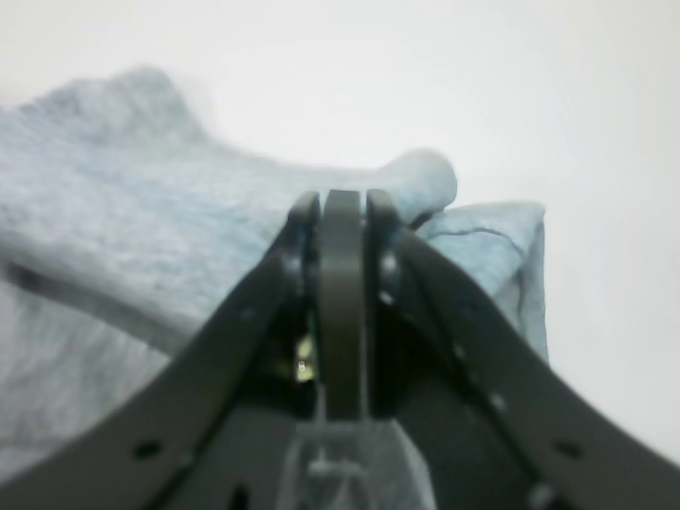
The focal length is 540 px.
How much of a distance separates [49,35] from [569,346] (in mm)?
266

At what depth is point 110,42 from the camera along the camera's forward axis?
0.834 feet

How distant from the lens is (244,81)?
9.70 inches

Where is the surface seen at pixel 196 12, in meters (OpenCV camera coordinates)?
(-0.065, -0.111, 0.255)

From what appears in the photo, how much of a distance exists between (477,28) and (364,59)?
0.055 m

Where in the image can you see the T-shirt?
(58,230)

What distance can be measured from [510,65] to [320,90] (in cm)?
8.7

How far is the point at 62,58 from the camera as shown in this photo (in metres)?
0.254

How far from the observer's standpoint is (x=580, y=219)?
0.730ft

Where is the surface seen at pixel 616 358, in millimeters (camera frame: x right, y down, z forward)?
(113, 42, 210)

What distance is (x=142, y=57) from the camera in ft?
0.825

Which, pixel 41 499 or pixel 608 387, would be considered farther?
pixel 608 387

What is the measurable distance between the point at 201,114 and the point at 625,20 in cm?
19.9

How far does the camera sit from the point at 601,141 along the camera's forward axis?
229 millimetres

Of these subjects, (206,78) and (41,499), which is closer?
(41,499)

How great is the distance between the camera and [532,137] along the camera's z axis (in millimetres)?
232

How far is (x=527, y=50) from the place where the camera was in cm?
24.1

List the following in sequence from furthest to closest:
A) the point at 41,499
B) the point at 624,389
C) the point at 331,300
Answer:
the point at 624,389 > the point at 331,300 > the point at 41,499
